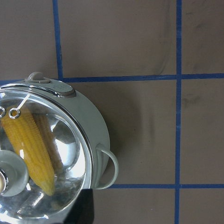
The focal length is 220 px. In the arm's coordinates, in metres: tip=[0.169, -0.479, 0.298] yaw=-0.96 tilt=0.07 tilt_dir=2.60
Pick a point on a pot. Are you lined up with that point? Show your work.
Pot: pixel (97, 135)
Where the gripper would land: (156, 122)
Gap right in the image ≈ -0.099 m
Gap up in the image ≈ -0.004 m
Image right, in the arm's axes = (cos(yaw), sin(yaw)) = (cos(-0.96), sin(-0.96)) = (0.574, -0.819)
Image up, in the arm's axes = (-sin(yaw), cos(yaw)) = (0.819, 0.574)
Move = gap right × image right + gap up × image up = -0.099 × (0.574, -0.819) + (-0.004) × (0.819, 0.574) = (-0.060, 0.079) m
New position = tip + move = (0.169, -0.479) + (-0.060, 0.079) = (0.109, -0.400) m
Distance to move = √((-0.060)² + 0.079²) = 0.099 m
Lined up (within 0.02 m)? 0.099 ≥ 0.02, so no
